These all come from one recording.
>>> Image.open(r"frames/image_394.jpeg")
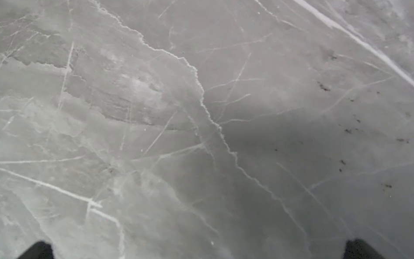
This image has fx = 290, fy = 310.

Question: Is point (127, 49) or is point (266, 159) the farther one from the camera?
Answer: point (127, 49)

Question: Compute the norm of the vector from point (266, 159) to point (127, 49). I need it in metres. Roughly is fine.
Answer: 0.12 metres

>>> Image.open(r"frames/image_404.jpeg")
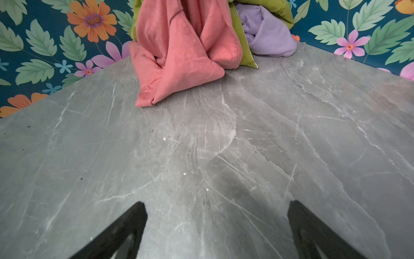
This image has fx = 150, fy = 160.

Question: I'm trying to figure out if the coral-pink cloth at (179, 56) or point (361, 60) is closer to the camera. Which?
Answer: the coral-pink cloth at (179, 56)

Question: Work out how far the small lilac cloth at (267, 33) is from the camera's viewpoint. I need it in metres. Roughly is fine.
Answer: 0.30 metres

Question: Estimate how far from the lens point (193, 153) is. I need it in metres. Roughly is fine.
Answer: 0.23 metres

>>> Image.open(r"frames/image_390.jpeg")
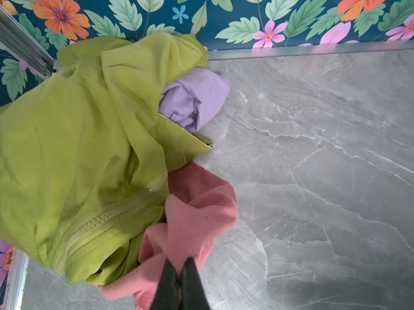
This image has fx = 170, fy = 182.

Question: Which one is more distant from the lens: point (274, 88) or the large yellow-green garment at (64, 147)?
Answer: point (274, 88)

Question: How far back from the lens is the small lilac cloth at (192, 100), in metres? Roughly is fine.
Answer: 0.25 metres

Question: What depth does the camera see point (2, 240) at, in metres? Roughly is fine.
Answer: 0.26 metres

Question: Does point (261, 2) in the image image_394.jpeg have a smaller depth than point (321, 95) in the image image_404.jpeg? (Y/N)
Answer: Y

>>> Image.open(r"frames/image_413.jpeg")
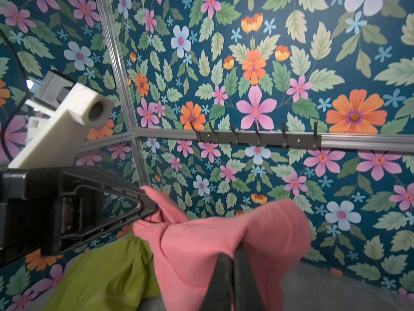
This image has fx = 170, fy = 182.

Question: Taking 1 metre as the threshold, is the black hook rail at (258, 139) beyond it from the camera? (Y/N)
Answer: N

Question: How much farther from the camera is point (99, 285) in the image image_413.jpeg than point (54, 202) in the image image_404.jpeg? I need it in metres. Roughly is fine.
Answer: 0.28 metres

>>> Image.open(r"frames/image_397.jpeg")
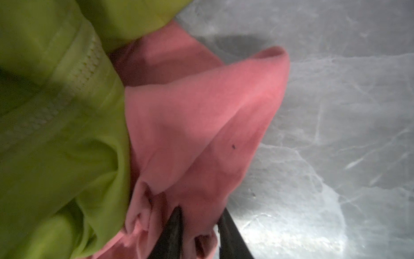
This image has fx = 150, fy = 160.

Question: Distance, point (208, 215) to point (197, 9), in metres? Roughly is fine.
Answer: 0.13 metres

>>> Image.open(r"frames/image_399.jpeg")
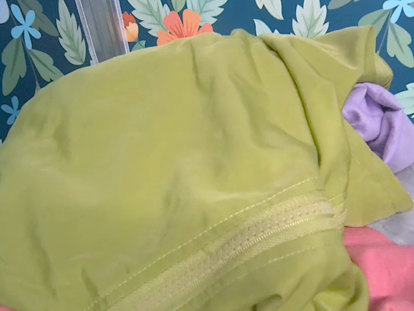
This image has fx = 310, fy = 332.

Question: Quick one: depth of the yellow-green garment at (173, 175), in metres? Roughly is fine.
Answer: 0.17 metres

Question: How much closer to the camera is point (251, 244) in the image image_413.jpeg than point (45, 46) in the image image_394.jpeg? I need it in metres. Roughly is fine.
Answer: 0.14 metres

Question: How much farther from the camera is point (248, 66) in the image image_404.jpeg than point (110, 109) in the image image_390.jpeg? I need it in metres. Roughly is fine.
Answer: 0.14 metres

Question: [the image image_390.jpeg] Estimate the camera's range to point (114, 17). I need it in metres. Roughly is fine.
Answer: 0.28 metres

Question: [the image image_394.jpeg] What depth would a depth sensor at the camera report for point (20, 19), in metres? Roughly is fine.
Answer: 0.23 metres

